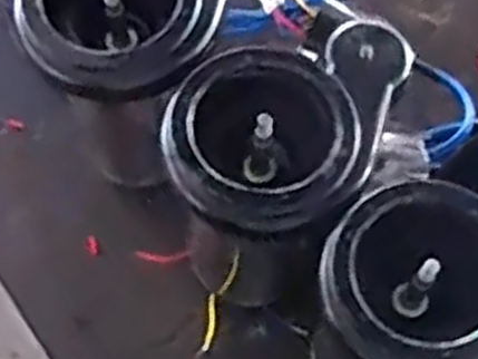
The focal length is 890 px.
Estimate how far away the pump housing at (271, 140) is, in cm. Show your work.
Edge pixels: (160, 127), (383, 126)
True span: about 13.8 cm
Apparent span = sqrt((383 - 160)^2 + (127 - 126)^2) = 223 px
Distance from the camera = focal length * true span / apparent span = 890 * 13.8 / 223 = 55.1 cm
